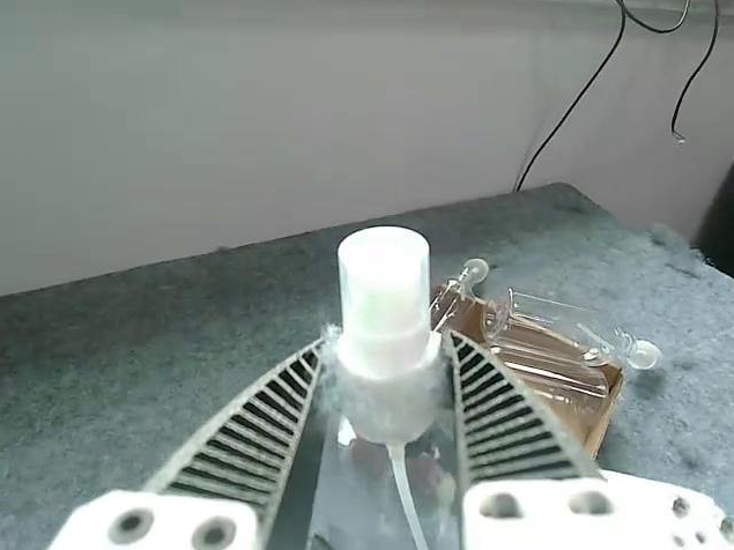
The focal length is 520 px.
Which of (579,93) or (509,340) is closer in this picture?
(509,340)

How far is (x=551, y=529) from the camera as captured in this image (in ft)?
0.234

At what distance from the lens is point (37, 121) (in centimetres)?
37.8

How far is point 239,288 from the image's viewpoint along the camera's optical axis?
1.505 ft

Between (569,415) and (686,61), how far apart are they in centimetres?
68.8

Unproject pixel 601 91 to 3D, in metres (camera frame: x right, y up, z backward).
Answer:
(0.323, 0.252, -0.722)

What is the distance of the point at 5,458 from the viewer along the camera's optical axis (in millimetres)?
307

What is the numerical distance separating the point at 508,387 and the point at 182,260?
423 millimetres

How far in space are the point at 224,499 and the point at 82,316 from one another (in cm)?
37.9

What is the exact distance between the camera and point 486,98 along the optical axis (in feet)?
2.031

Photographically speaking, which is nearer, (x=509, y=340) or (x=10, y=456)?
(x=10, y=456)

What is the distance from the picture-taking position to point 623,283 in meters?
0.539

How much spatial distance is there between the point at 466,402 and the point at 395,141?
1.655 feet

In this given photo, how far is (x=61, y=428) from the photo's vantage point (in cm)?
32.8

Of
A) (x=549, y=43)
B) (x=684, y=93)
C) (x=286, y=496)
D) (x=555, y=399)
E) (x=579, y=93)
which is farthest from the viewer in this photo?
(x=684, y=93)

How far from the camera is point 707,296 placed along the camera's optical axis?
537mm

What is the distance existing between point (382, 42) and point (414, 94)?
74mm

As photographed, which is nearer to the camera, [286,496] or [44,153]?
[286,496]

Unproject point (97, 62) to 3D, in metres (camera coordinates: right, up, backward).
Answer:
(-0.195, 0.153, -0.379)

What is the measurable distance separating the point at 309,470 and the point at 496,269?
454 mm

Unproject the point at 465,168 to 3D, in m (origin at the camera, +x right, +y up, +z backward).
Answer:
(0.125, 0.137, -0.667)

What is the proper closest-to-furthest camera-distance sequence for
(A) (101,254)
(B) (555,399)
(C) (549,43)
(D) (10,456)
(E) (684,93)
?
(D) (10,456), (B) (555,399), (A) (101,254), (C) (549,43), (E) (684,93)

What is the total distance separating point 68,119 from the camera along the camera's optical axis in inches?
15.30
